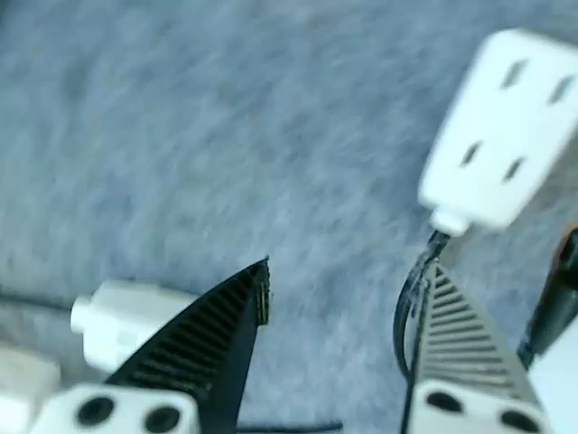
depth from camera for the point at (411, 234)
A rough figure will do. Approx. 0.16 m
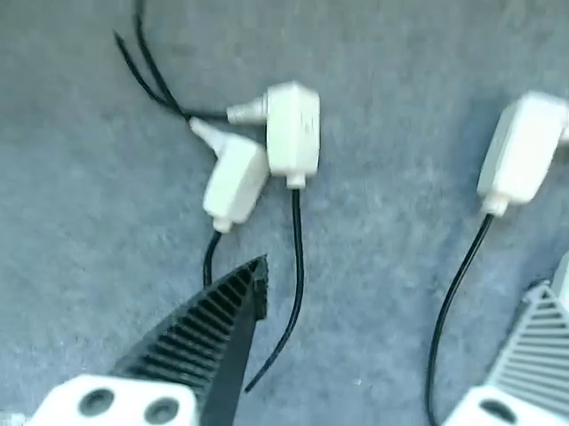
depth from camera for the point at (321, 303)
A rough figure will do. Approx. 0.26 m
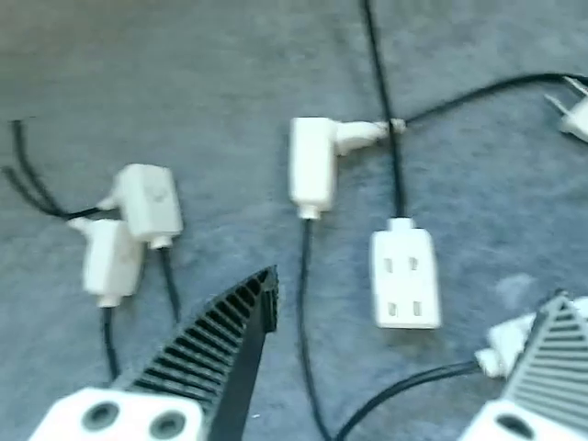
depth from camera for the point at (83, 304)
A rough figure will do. Approx. 0.33 m
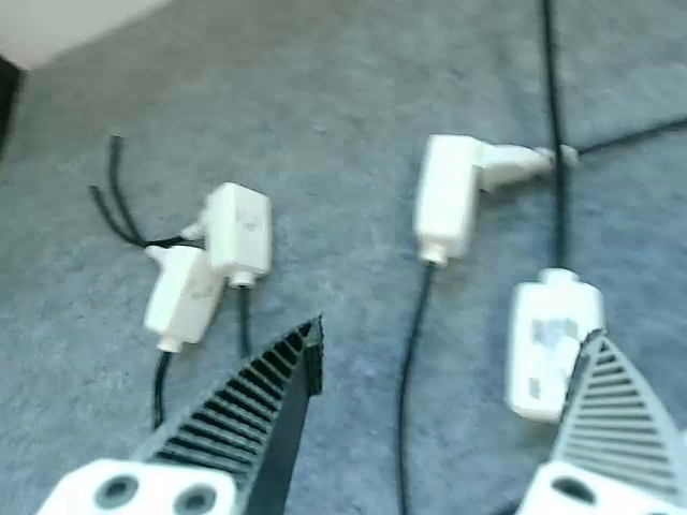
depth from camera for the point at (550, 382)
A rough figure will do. Approx. 0.18 m
